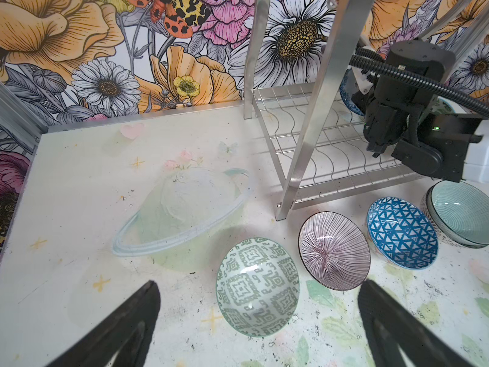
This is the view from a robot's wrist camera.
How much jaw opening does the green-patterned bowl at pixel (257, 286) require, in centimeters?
11.9 cm
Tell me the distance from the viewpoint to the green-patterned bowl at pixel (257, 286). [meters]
0.331 m
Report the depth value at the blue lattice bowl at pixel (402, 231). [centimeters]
38.3 cm
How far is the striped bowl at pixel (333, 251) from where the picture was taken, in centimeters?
36.0 cm
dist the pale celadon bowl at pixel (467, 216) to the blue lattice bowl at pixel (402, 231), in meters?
0.127 m
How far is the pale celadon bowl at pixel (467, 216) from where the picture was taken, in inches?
15.1 in
